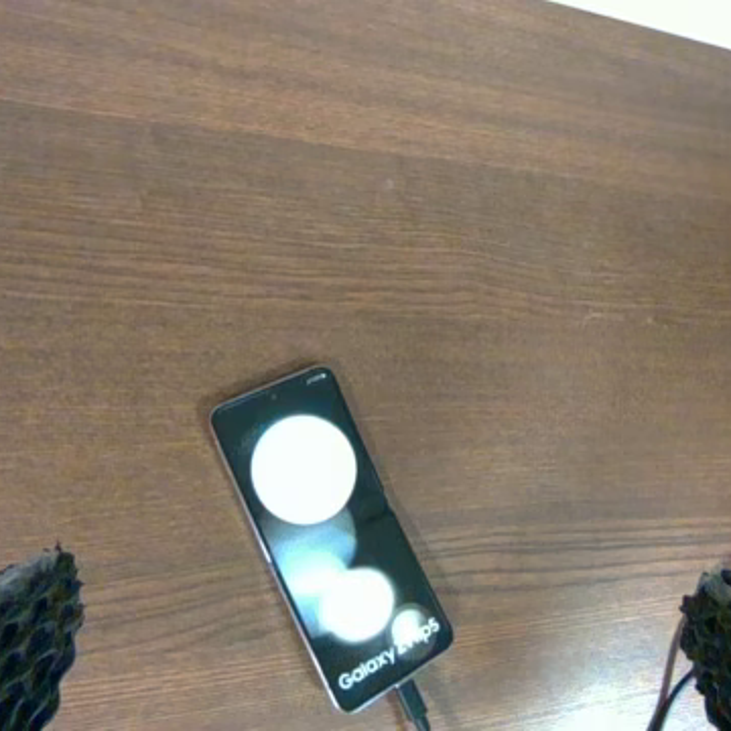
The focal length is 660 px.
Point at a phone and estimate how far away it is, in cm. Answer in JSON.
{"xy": [376, 630], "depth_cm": 33.4}
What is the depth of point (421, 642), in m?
0.341
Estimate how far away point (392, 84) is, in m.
0.424
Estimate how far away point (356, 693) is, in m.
0.323
